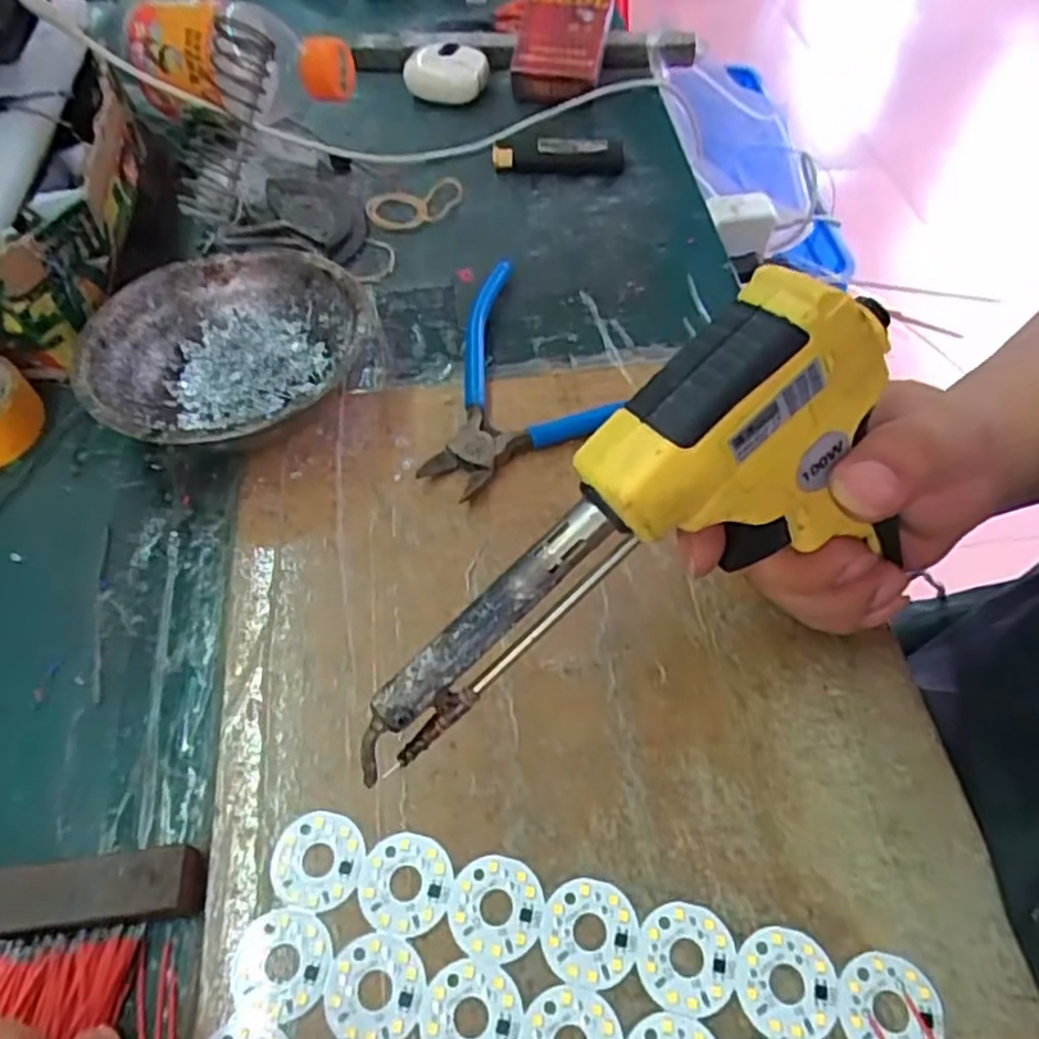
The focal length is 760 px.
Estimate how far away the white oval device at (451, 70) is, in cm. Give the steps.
Endpoints: (402, 74), (490, 74)
Physical size ≈ 5.8 cm
Size in the image = 490 - 402 = 88 px
Distance from the camera = focal length * physical size / size in the image = 760 * 5.8 / 88 = 50.1 cm
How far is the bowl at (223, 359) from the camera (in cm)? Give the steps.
Endpoints: (70, 379), (376, 322)
Physical size ≈ 14.6 cm
Size in the image = sqrt((376 - 70)^2 + (379 - 322)^2) = 311 px
Distance from the camera = focal length * physical size / size in the image = 760 * 14.6 / 311 = 35.7 cm
